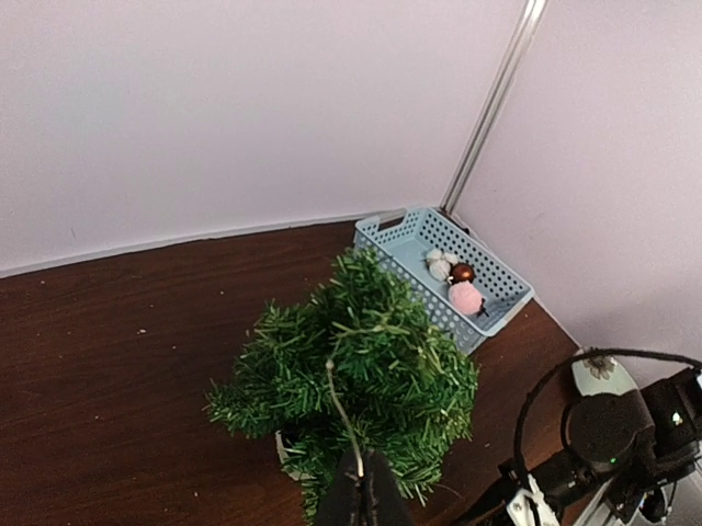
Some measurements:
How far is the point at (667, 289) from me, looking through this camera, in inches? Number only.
22.0
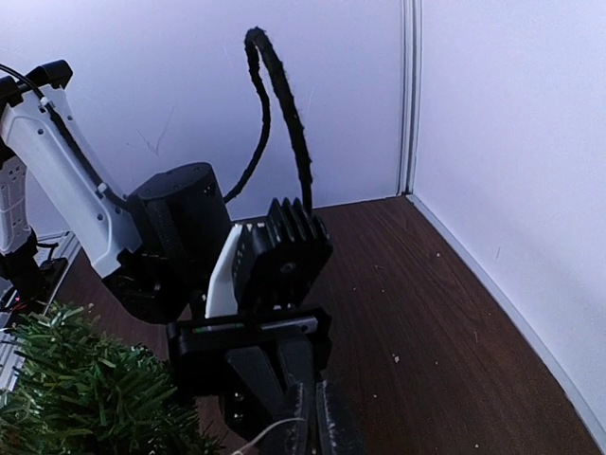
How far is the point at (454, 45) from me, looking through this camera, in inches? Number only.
17.2
